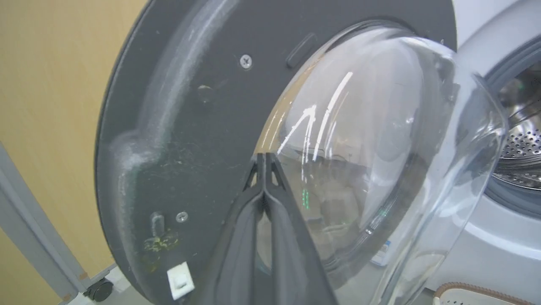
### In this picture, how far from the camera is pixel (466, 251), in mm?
421

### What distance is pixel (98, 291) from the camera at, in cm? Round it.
51

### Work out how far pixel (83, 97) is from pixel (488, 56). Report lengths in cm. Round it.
76

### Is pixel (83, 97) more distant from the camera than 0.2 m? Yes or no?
Yes.

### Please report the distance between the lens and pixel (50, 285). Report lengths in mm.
439

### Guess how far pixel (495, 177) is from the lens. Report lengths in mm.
358

